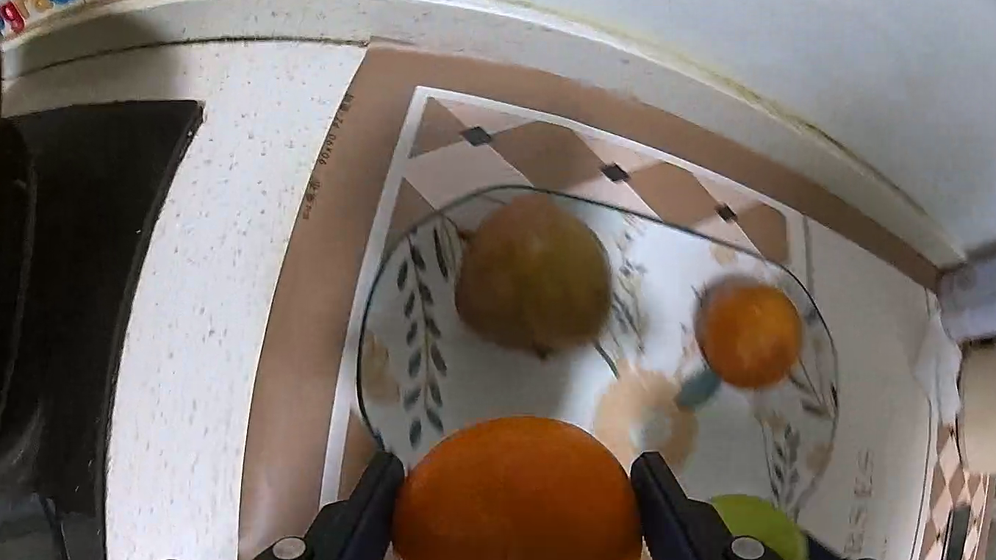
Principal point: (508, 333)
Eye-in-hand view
If the camera's axes are x right, y up, z backward, what are the coordinates of the brown pear relative to the camera, in cm?
Answer:
[0.7, 2.3, -15.8]
